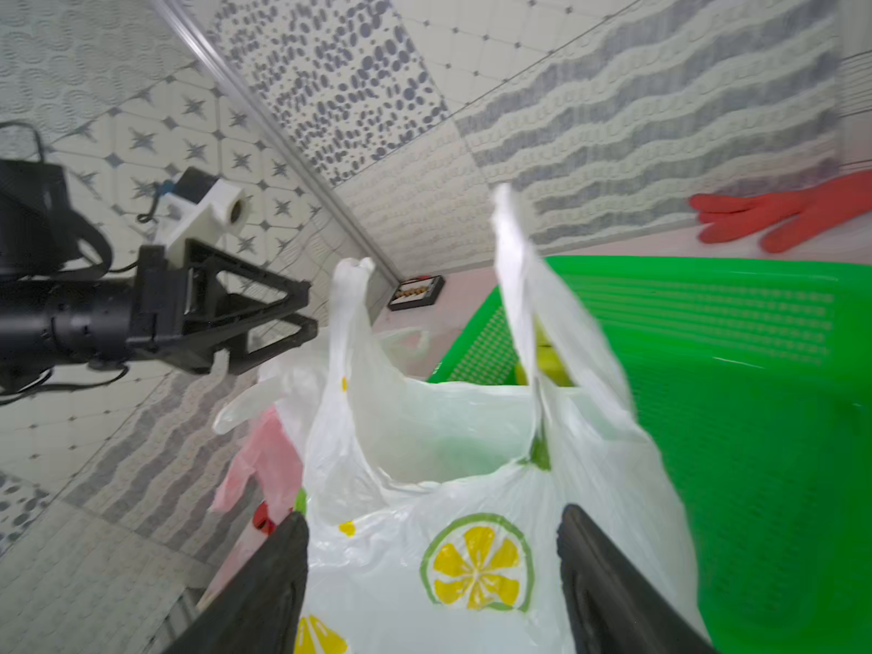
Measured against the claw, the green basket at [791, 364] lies right.
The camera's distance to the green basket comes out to 0.308 metres.
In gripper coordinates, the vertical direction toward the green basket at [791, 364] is down.
